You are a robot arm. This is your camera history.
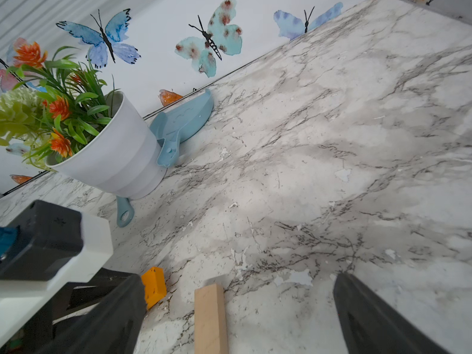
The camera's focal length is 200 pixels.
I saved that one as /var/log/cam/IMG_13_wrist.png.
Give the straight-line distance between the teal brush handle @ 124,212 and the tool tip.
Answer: 29.0 centimeters
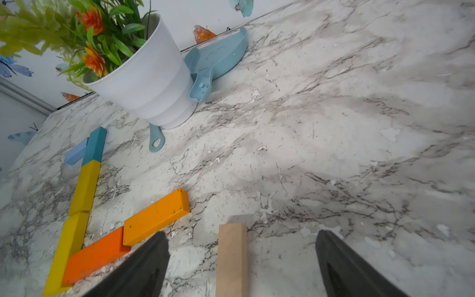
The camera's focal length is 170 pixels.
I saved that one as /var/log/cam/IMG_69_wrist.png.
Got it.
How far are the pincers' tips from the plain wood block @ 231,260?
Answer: 6.8 centimeters
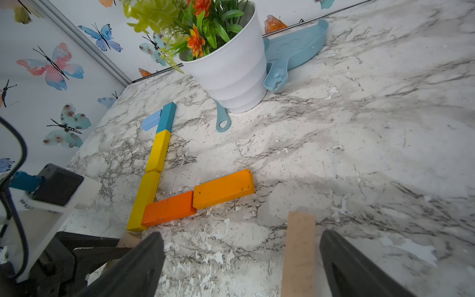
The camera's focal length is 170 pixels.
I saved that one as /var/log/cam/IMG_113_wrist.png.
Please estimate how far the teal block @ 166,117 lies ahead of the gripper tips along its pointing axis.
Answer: 31.1 centimeters
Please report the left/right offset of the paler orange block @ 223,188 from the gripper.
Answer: 2.2 centimeters left
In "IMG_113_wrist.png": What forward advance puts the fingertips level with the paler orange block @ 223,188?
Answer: 11.3 centimeters
